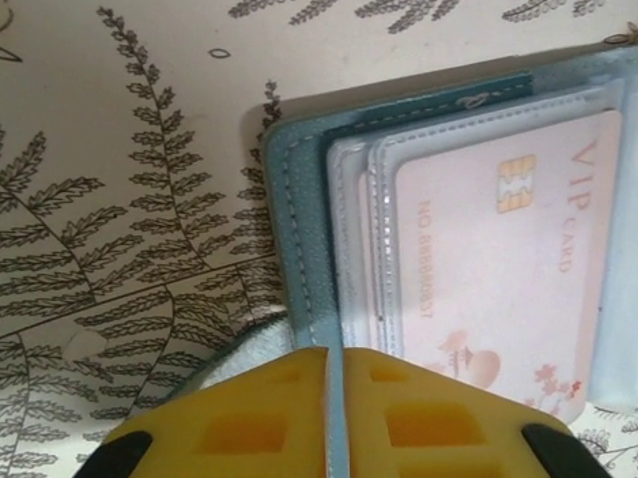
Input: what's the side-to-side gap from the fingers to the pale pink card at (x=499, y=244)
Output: Right 35 mm.
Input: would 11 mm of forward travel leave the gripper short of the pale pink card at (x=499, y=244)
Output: Yes.
